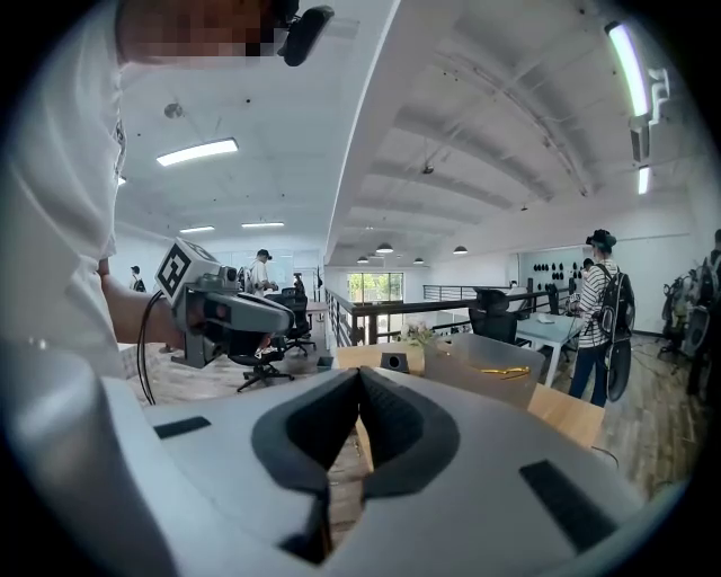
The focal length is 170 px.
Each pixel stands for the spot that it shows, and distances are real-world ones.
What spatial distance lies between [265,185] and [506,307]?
5.024m

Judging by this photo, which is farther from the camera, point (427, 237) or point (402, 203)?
point (427, 237)

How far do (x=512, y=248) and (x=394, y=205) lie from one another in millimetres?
4317

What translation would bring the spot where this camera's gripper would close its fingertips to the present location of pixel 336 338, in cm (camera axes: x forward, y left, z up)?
(274.5, 41.9, -86.1)

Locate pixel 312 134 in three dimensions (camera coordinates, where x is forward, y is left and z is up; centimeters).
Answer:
(224.4, 81.3, 255.3)

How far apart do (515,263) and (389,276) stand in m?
4.843

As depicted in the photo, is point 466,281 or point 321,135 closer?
point 321,135

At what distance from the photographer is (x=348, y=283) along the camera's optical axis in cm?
648.9

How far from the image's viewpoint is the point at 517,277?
479.1cm

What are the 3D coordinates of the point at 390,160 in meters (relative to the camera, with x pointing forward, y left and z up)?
(3.028, -0.611, 2.601)

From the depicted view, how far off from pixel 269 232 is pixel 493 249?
7919 mm

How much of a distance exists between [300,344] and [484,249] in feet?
21.925

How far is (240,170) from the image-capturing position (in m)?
2.826

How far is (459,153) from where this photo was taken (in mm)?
2568

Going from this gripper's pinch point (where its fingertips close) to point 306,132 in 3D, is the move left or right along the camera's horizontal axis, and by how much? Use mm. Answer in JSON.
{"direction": "left", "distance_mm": 888}

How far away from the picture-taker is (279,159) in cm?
275.2

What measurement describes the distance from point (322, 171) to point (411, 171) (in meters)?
2.012

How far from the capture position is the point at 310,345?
10.220 ft

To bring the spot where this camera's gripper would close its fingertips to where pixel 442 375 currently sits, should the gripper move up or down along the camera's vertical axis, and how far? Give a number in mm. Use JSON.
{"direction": "down", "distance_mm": 250}

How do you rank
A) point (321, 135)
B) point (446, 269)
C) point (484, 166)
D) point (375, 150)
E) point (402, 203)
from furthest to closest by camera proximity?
point (446, 269), point (402, 203), point (484, 166), point (321, 135), point (375, 150)

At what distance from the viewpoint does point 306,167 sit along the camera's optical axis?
10.216 ft

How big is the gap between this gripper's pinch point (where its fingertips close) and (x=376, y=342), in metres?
1.346

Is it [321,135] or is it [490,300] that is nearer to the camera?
[490,300]

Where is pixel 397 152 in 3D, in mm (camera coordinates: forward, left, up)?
(2765, -703, 2589)

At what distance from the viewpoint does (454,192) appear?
3817 mm

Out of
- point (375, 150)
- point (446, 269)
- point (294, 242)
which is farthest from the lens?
point (446, 269)

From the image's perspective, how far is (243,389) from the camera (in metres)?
1.532
